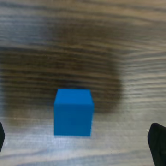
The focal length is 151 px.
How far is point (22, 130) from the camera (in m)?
0.132
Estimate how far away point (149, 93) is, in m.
0.124
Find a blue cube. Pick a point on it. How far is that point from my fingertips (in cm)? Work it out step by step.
Where the fingertips would meet: at (75, 131), depth ≈ 9.9 cm
Blue cube: at (73, 112), depth ≈ 9.8 cm
Forward = object depth - fingertip depth = 9.8 - 9.9 = -0.1 cm
Right of the fingertips ≈ -0.2 cm
Down from the fingertips ≈ -1.3 cm
Straight-line distance = √(forward² + right² + down²) = √((-0.1)² + (-0.2)² + (-1.3)²) = 1.3 cm
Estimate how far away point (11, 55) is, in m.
0.112
